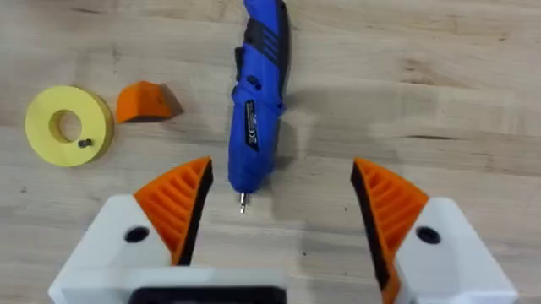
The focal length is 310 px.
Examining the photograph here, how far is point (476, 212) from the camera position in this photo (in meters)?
0.364

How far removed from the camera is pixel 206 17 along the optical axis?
34.4 cm

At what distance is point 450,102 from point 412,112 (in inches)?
1.79

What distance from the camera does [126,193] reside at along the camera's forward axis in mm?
365

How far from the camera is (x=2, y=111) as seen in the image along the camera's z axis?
35.4 cm

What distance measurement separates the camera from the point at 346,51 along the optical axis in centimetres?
34.8

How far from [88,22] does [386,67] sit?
0.338 metres

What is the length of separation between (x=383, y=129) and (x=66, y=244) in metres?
0.399

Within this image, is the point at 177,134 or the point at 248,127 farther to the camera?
the point at 177,134

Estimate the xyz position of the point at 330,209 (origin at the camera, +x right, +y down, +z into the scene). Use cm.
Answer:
(6.7, 7.3, 36.4)

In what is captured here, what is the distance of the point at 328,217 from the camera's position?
1.198ft

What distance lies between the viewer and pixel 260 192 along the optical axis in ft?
1.190

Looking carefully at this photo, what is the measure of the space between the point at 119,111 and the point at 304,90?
19.1cm

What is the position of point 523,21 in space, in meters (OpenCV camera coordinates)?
(0.278, -0.140, 0.344)

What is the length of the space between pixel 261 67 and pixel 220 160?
0.389 feet

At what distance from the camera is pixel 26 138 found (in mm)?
357

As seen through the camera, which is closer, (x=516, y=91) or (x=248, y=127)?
(x=248, y=127)

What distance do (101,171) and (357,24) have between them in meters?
0.338

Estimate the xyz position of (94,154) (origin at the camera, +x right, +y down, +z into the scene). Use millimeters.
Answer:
(-200, 9, 343)

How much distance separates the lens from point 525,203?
0.362 metres

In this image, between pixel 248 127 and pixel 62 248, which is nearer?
pixel 248 127
